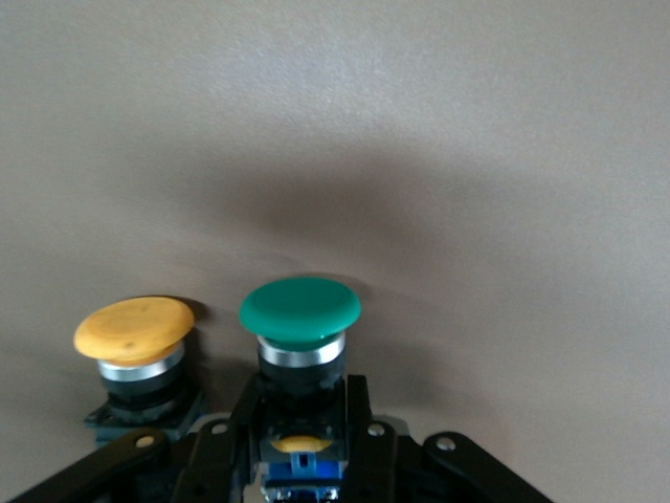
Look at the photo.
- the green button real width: 3.9 centimetres
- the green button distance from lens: 13.0 centimetres
